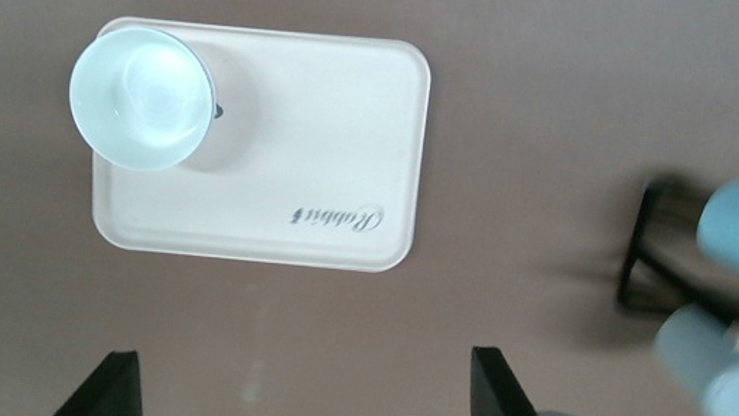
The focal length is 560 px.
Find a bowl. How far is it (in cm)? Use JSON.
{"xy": [142, 94], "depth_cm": 50.4}
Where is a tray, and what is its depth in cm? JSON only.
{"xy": [312, 158], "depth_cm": 53.3}
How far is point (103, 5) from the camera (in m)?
0.506
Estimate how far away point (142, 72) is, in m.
0.499
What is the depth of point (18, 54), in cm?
51.6
